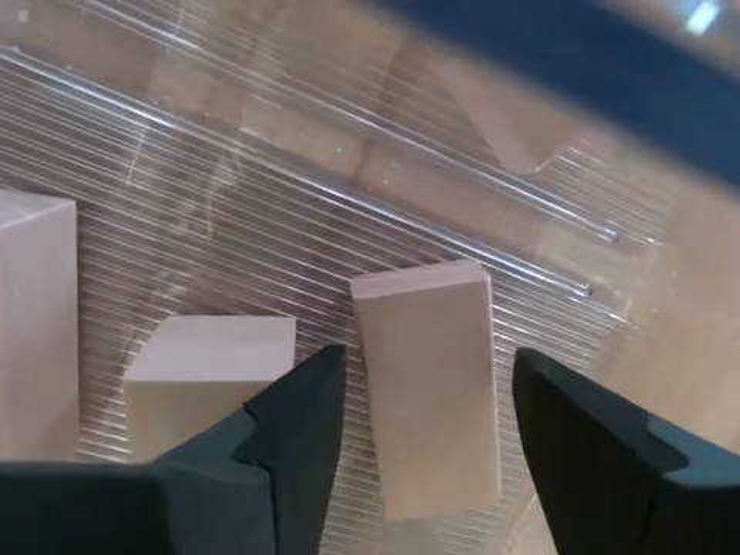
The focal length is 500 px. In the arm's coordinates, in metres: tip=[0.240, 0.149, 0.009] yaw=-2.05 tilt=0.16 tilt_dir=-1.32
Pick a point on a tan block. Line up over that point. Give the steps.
Tan block: pixel (426, 384)
Where the gripper would land: (433, 368)
Offset right in the image ~ -0.001 m
Offset up in the image ~ -0.002 m
Image right, in the arm's axes = (cos(yaw), sin(yaw)) = (cos(-2.05), sin(-2.05)) = (-0.461, -0.887)
Image up, in the arm's axes = (-sin(yaw), cos(yaw)) = (0.887, -0.461)
Move = offset right * image right + offset up * image up = -0.001 * (-0.461, -0.887) + (-0.002) * (0.887, -0.461) = (-0.001, 0.002) m
Target = tip + move = (0.240, 0.149) + (-0.001, 0.002) = (0.239, 0.151) m
Length of the move = sqrt((-0.001)**2 + 0.002**2) = 0.002 m
Lined up before the move (within 0.02 m)? 0.002 < 0.02, so yes
